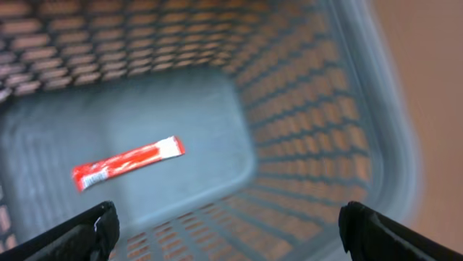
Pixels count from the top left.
What lateral offset do the fingertips have to make up to be aligned with the basket at column 253, row 77? right by 35 mm
The basket at column 253, row 77 is how far from the camera? 391 mm
